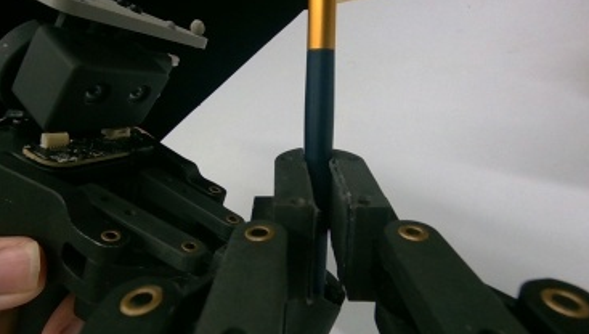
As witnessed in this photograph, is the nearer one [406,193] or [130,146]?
[130,146]

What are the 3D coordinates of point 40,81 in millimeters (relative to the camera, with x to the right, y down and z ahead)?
(-75, -25, 99)

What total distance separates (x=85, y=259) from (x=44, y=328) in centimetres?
4.1

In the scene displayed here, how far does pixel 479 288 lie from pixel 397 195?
15.9 cm

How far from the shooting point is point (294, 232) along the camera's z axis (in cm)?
7.7

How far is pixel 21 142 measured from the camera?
0.11 meters

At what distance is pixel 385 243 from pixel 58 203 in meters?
0.09

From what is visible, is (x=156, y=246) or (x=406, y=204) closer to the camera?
(x=156, y=246)

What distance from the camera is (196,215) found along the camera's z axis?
0.13 meters

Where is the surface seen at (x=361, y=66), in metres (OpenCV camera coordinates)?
(0.066, -0.099, 0.342)

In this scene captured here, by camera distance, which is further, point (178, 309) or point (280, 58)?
point (280, 58)

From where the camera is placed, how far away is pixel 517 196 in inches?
6.78

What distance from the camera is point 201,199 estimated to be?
5.23 inches

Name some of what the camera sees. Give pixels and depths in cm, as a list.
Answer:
- pencil [320,85]: 8.6 cm

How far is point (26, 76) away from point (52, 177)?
0.103 feet

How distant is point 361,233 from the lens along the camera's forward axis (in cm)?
7.6

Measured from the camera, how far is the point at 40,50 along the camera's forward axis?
0.10m

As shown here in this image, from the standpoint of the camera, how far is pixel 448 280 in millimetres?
57
